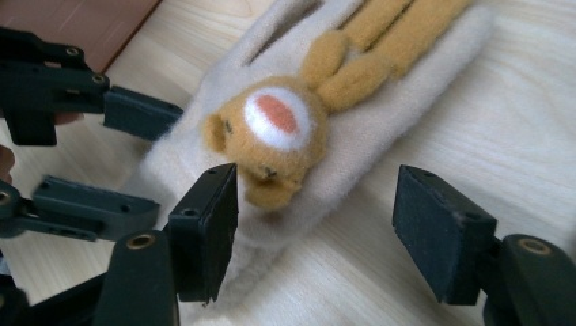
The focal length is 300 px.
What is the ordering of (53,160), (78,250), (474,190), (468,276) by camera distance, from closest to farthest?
(468,276) → (474,190) → (78,250) → (53,160)

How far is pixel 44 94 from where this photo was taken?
0.133m

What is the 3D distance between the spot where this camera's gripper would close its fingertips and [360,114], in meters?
0.033

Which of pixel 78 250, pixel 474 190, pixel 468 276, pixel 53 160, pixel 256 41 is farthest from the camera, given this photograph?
pixel 53 160

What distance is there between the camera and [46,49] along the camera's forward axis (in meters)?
0.141

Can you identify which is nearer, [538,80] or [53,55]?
[538,80]

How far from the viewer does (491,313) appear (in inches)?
2.42

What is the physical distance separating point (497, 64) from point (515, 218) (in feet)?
0.213

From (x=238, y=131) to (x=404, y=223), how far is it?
0.061m

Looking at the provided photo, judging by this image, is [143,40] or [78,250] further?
[143,40]

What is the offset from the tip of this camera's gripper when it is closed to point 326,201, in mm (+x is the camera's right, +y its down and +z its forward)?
(7, 9, 6)

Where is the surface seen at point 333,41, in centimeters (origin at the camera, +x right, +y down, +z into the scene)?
(1.8, -4.9, 11.9)

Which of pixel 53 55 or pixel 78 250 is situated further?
pixel 78 250

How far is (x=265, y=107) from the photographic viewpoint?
0.324 ft

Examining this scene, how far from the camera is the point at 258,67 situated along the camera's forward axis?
0.131 m

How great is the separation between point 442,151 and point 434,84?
0.090ft

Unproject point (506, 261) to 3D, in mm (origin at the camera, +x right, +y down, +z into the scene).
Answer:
(44, 20, 58)

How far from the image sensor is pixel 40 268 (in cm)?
19.3

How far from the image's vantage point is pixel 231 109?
0.337ft

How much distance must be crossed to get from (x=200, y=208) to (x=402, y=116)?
0.290 feet

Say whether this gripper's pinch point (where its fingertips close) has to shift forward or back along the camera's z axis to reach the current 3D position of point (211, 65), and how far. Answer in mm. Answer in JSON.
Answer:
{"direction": "forward", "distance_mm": 78}

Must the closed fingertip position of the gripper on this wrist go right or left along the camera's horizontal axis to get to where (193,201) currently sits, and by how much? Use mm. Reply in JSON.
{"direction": "left", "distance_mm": 31}

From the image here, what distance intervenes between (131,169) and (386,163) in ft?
0.512

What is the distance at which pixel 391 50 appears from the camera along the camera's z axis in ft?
0.384

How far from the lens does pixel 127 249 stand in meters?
0.060

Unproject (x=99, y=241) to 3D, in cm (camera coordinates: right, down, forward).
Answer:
(-11.5, 4.8, 18.0)

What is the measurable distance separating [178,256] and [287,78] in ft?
0.212
